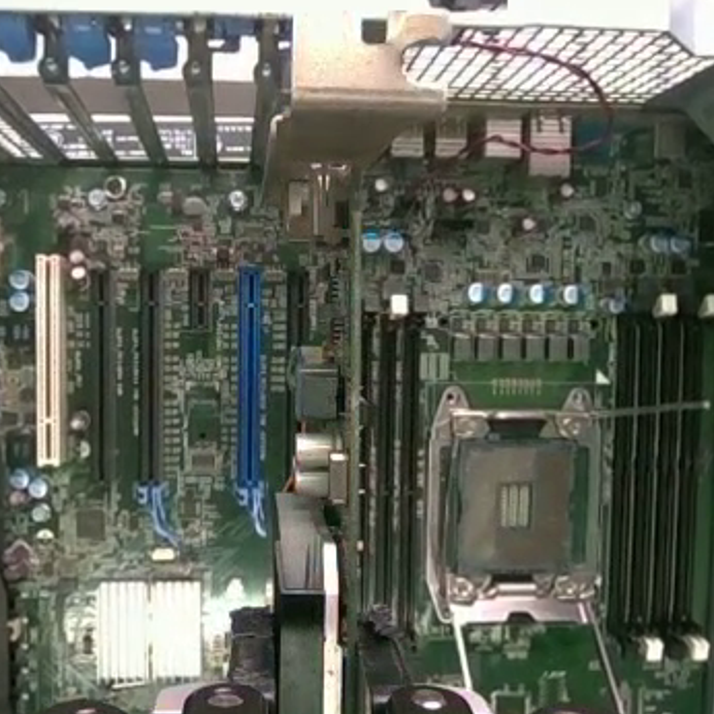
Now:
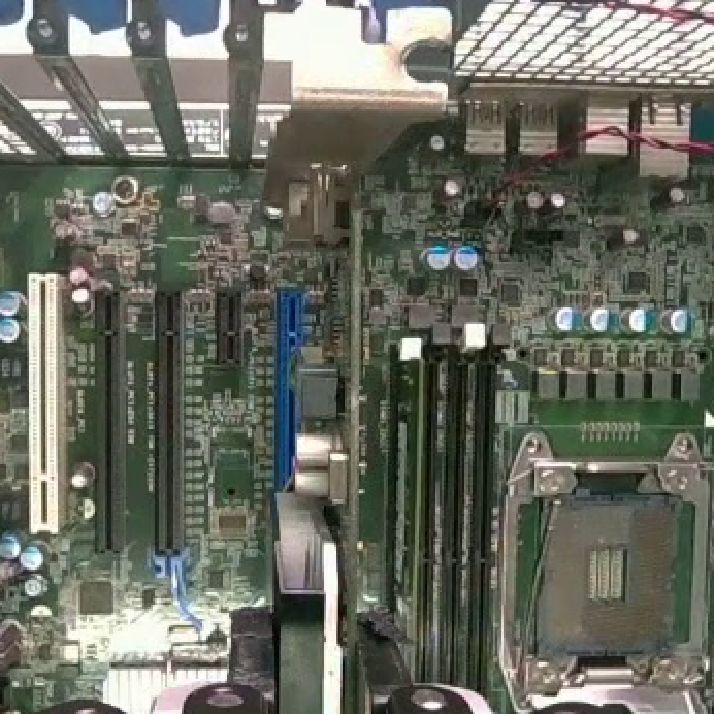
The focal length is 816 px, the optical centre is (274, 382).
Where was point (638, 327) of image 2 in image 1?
[537, 299]
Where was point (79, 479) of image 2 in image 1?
[77, 424]
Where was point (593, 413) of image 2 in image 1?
[502, 371]
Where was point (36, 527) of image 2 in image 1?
[42, 461]
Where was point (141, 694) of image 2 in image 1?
[128, 606]
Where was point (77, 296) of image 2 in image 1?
[75, 273]
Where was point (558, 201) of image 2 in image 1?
[468, 195]
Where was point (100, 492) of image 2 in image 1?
[94, 435]
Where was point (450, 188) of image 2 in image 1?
[380, 185]
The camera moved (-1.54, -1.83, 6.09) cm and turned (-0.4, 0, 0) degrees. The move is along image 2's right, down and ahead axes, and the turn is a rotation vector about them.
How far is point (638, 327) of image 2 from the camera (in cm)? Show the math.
Same point in image 1: (537, 299)
Lens distortion: small
Corrected for the turn = (537, 299) rotated by (0.4, 0, 0) degrees = (537, 293)
Disparity in x = 537 - 638 = -101 px
Pixels from centre = 537 - 274 = 263 px
Depth = (focal length · move right - pixels from centre · move ahead) / disparity = (816 · (-1.54) - 263 · 6.09) / (-101) = (-1256.64 - 1601.67) / (-101) = -2858.31 / (-101) = 28.3 cm
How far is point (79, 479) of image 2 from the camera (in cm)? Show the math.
Same point in image 1: (77, 424)
Lens distortion: small
Corrected for the turn = (77, 424) rotated by (0.4, 0, 0) degrees = (77, 418)
Disparity in y = 418 - 479 = -61 px
Pixels from centre = 418 - 382 = 36 px
Depth = (focal length · move down - pixels from centre · move ahead) / disparity = (816 · (-1.83) - 36 · 6.09) / (-61) = (-1493.28 - 219.24) / (-61) = -1712.52 / (-61) = 28.1 cm
